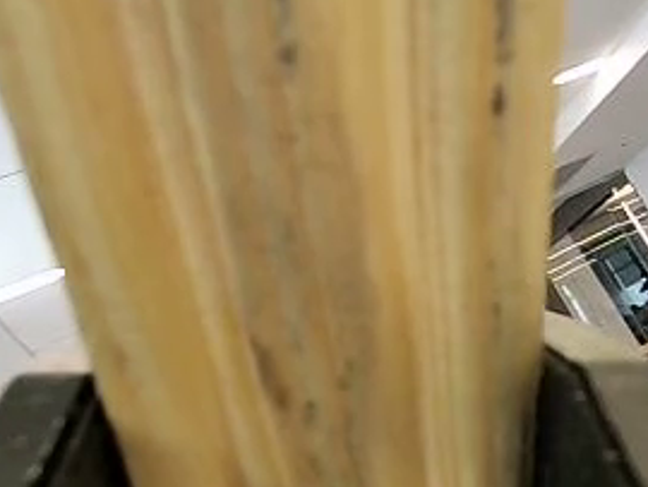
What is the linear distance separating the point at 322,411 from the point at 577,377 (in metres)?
0.03

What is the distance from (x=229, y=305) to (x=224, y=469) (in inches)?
0.66

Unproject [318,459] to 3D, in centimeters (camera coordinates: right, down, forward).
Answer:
(-0.1, 2.1, 7.1)

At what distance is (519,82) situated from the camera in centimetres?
6.7

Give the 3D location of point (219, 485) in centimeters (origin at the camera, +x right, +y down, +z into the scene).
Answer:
(-1.0, 2.4, 7.2)

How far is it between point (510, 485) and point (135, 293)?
0.144ft

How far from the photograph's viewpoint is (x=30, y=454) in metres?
0.07

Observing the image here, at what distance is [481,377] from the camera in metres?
0.07

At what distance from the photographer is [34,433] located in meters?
0.07

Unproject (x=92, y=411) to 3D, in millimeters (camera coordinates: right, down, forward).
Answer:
(-23, 16, 72)

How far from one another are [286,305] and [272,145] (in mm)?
15

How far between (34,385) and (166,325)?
0.02 meters

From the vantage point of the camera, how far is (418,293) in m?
0.07

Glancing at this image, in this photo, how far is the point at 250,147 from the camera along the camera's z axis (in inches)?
2.59

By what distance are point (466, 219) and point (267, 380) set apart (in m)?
0.02

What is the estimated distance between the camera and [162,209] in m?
0.07

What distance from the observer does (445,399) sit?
0.233ft

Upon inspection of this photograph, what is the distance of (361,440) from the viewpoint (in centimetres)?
7.1
